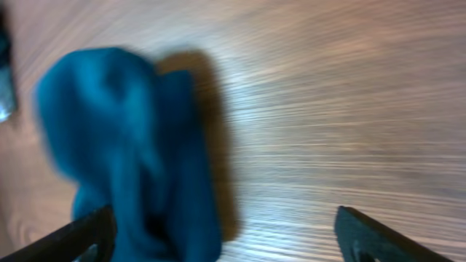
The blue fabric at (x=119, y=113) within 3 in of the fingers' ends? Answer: no
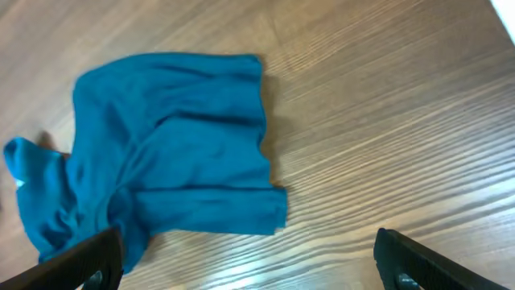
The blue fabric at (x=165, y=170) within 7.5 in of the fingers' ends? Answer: no
